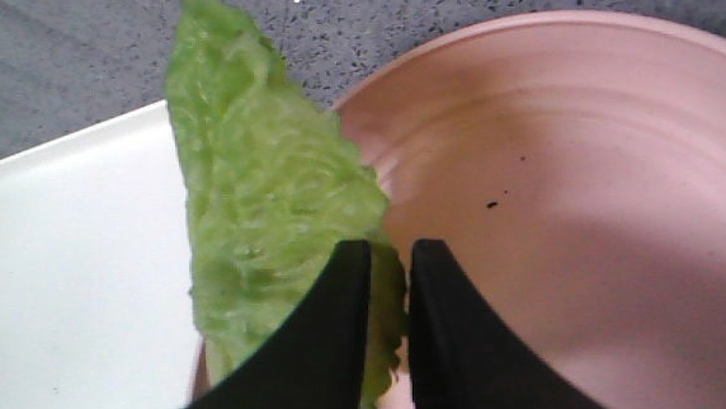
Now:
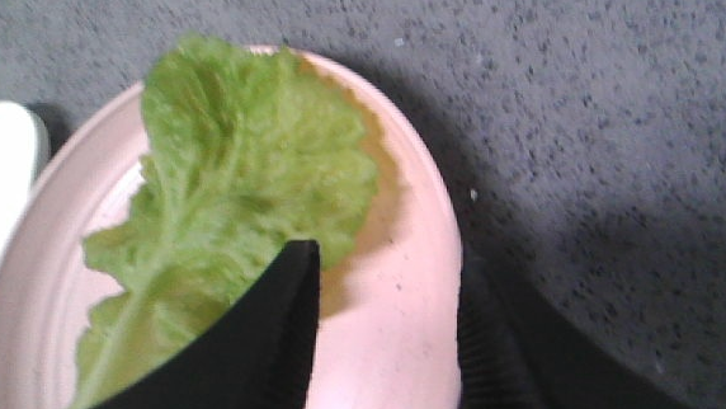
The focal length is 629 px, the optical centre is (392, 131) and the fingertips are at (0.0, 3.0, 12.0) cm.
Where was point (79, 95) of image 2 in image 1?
[303, 74]
